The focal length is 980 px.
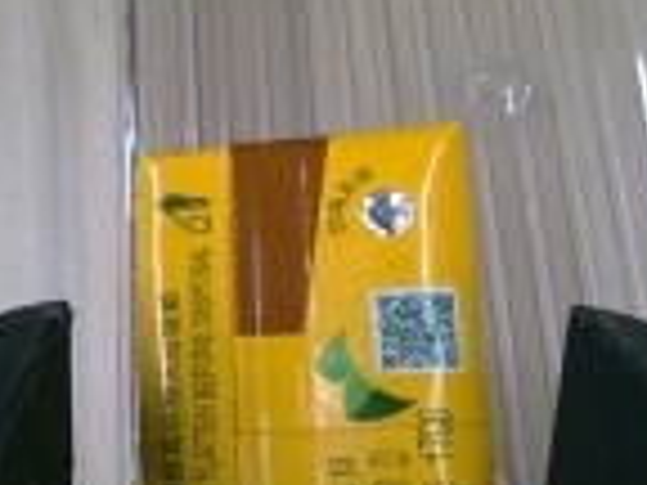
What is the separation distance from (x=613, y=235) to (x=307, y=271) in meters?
0.140

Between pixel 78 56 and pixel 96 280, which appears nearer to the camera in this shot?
pixel 96 280

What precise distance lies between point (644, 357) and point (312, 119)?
0.539ft

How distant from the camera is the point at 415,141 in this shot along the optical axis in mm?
119

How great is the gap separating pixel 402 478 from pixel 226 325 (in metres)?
0.026

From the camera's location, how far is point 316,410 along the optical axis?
107 millimetres

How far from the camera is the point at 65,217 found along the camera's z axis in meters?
0.238

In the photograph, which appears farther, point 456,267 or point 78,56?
point 78,56

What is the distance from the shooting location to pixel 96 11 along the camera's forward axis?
25.8 centimetres

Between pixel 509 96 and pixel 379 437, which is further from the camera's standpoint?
pixel 509 96

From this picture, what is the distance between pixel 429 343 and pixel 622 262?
135 millimetres

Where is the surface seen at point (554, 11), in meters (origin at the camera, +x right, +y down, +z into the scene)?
(0.057, -0.058, 0.256)

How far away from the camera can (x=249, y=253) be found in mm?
114

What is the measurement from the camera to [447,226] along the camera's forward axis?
0.377ft

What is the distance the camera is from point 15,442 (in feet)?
0.246

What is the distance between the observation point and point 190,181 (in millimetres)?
117

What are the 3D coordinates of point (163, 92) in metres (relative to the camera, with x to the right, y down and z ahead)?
(-0.041, -0.038, 0.249)

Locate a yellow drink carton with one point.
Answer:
[312, 415]
